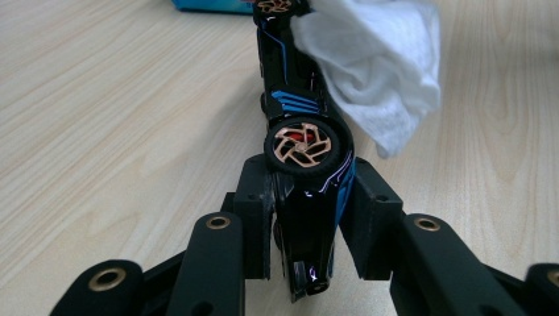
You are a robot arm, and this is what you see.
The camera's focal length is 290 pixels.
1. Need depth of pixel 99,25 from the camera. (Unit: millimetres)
Approximately 255 mm
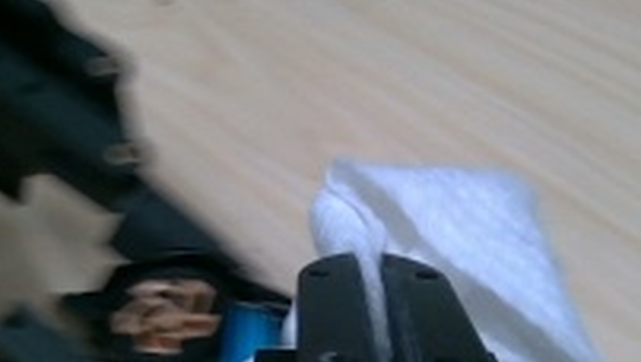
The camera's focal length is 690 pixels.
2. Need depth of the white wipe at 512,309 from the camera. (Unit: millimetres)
Approximately 117 mm
